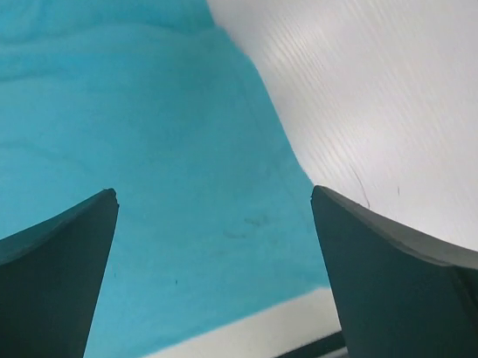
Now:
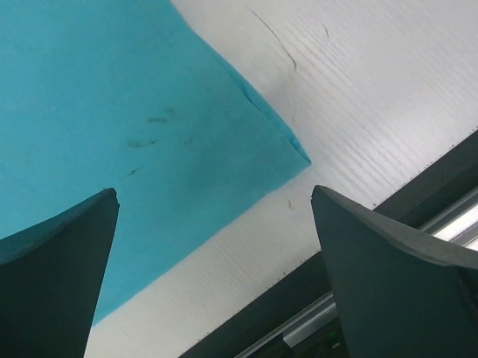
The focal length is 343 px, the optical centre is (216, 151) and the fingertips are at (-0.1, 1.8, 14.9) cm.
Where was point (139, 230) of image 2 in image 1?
[212, 293]
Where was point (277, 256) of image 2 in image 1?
[315, 326]
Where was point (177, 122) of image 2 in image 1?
[268, 227]
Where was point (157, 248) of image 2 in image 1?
[222, 308]
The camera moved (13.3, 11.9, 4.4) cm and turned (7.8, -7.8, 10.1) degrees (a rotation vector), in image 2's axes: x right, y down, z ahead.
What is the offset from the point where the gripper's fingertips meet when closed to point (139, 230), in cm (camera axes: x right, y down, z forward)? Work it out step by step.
Match in image 1: (212, 293)
Lens distortion: small
Corrected for the turn = (212, 293) rotated by (-7.8, 7.8, -10.1) degrees = (292, 348)
Parallax in x = 292 - 139 = 153 px
Pixels from centre = 292 - 216 = 76 px
Depth = (focal length * move right - pixels from centre * move ahead) / parallax = (343 * 13.3 - 76 * 4.4) / 153 = (4561.9 - 334.4) / 153 = 4227.5 / 153 = 27.6 cm
Right of the camera = (x - centre x) * depth / focal length = (139 - 216) * 27.6 / 343 = -6.2 cm
Down from the camera = (y - centre y) * depth / focal length = (230 - 151) * 27.6 / 343 = 6.4 cm
From the fingertips = (right, down, depth) - fingertips = (-6.2, 6.4, 27.6) - (-0.1, 1.8, 14.9) = (-6.1, 4.6, 12.7) cm
Is that point where the fingertips would close? no
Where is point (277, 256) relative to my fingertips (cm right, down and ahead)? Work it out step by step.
Match in image 1: (315, 326)
Lens distortion: small
Corrected for the turn = (315, 326) rotated by (-7.8, 7.8, -10.1) degrees = (418, 374)
Parallax in x = 418 - 277 = 141 px
Pixels from centre = 418 - 216 = 202 px
Depth = (focal length * move right - pixels from centre * move ahead) / parallax = (343 * 13.3 - 202 * 4.4) / 141 = (4561.9 - 888.8) / 141 = 3673.1 / 141 = 26.1 cm
Right of the camera = (x - centre x) * depth / focal length = (277 - 216) * 26.1 / 343 = 4.6 cm
Down from the camera = (y - centre y) * depth / focal length = (256 - 151) * 26.1 / 343 = 8.0 cm
From the fingertips = (right, down, depth) - fingertips = (4.6, 8.0, 26.1) - (-0.1, 1.8, 14.9) = (4.7, 6.2, 11.2) cm
Is that point where the fingertips would close? no
